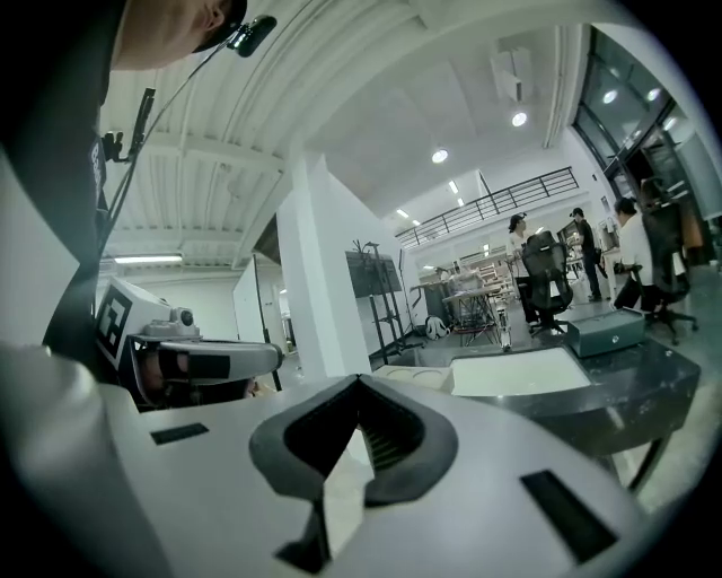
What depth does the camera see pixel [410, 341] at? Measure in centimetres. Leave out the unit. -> 299.2
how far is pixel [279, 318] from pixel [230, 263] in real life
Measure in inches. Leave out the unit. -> 69.2
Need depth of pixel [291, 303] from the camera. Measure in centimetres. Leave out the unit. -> 182.2
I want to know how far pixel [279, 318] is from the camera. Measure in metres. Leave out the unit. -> 4.001
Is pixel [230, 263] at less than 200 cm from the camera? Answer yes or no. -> no
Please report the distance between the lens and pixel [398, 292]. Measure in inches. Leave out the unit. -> 124.6
